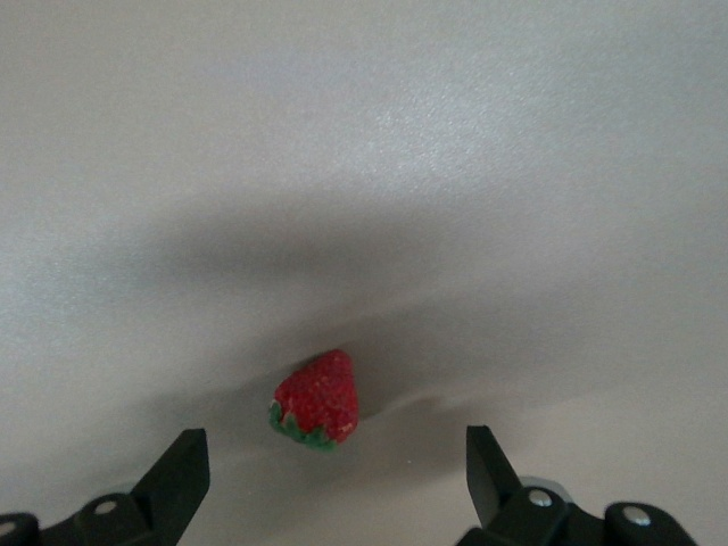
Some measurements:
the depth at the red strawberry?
154 mm

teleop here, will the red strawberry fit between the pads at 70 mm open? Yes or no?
yes

